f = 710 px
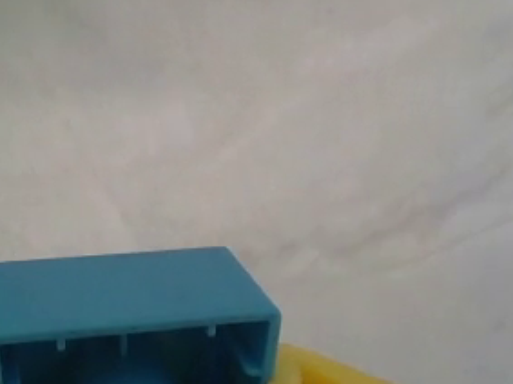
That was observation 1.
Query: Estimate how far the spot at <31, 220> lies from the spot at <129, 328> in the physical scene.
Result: 16.3 centimeters.
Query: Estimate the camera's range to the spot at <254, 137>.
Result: 26.1 centimeters.
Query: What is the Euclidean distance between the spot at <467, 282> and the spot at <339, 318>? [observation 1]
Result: 5.7 centimeters.
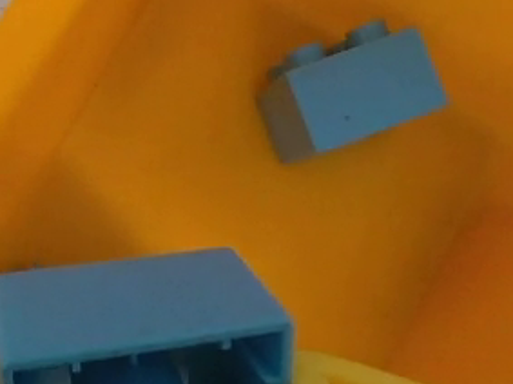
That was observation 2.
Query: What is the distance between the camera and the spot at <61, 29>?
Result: 10.3 centimeters.
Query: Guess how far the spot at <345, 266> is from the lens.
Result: 18.9 centimeters.
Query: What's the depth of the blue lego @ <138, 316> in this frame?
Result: 8.1 centimeters.
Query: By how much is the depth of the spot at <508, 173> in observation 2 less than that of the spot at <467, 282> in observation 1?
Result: 11.1 centimeters.
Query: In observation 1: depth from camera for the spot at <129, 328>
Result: 7.5 centimeters.
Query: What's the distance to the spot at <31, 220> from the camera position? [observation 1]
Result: 22.7 centimeters.
